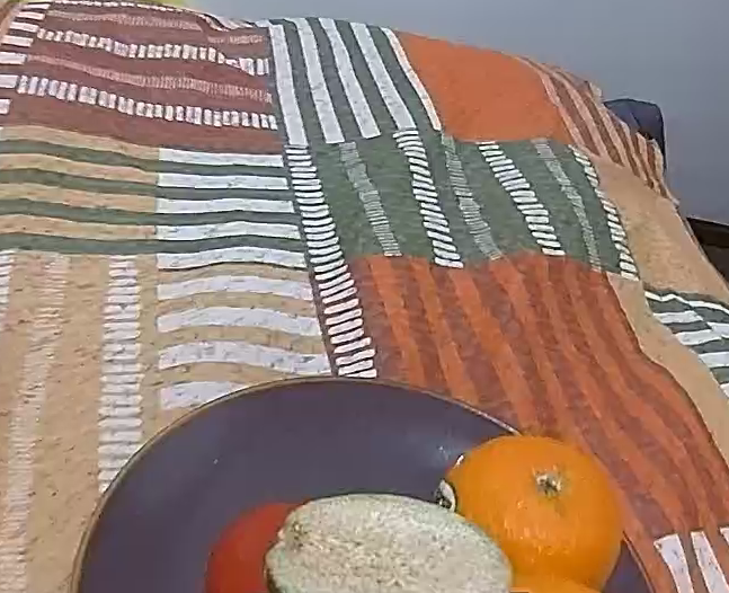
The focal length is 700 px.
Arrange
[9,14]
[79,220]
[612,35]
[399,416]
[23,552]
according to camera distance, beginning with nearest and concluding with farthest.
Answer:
[23,552]
[399,416]
[79,220]
[9,14]
[612,35]

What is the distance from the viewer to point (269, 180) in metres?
0.419

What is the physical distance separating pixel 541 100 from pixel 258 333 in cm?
34.8

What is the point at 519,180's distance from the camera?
451 millimetres

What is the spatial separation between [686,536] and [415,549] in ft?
0.750

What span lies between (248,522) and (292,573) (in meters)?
0.099

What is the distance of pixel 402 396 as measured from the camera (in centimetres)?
27.0

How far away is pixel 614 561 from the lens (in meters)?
0.212

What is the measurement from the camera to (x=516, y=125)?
0.502 meters

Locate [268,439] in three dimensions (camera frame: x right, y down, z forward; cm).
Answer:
(-3.5, 5.0, 24.3)

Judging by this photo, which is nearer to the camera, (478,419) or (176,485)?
(176,485)

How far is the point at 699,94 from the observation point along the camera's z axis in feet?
5.061

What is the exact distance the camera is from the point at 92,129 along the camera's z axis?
15.96 inches

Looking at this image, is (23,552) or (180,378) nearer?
(23,552)

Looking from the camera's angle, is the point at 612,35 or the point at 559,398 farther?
the point at 612,35

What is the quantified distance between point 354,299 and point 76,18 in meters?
0.344

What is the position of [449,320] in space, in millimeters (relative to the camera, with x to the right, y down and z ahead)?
(42, 12, 344)

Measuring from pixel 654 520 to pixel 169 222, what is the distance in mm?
288

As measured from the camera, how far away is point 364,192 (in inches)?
16.43

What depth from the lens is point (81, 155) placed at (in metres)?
0.386

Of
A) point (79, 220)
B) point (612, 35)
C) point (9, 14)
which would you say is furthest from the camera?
point (612, 35)

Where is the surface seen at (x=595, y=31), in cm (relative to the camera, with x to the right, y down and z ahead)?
(48.6, -60.0, 138.1)

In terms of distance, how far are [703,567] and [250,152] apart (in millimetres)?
354
